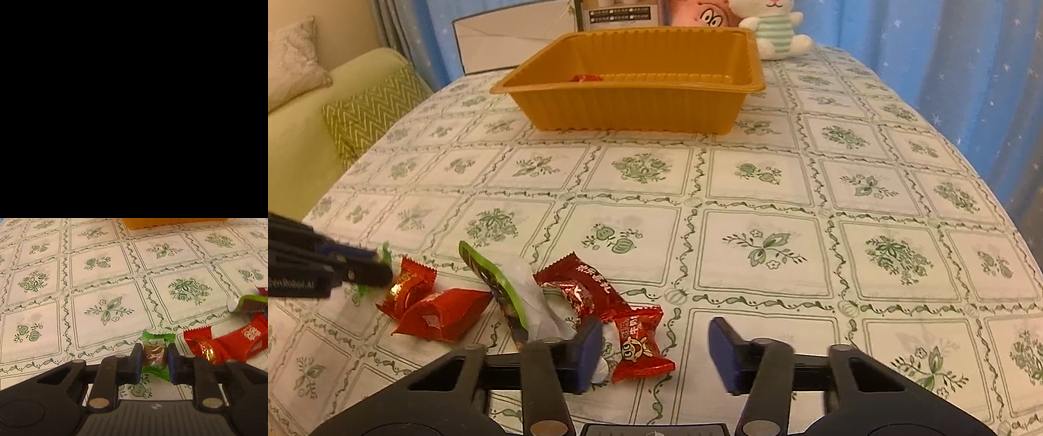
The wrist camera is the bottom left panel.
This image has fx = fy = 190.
Would you say the red foil candy @ x=202, y=347 sits under 7 cm away from the camera? Write 1 for yes and 0 for no.
0
At what distance from the camera does the red packet @ x=246, y=340 appear?
15.6 cm
Estimate the real-world distance between the red packet @ x=246, y=340 and the green-wrapped candy @ x=155, y=354.
8.8 cm
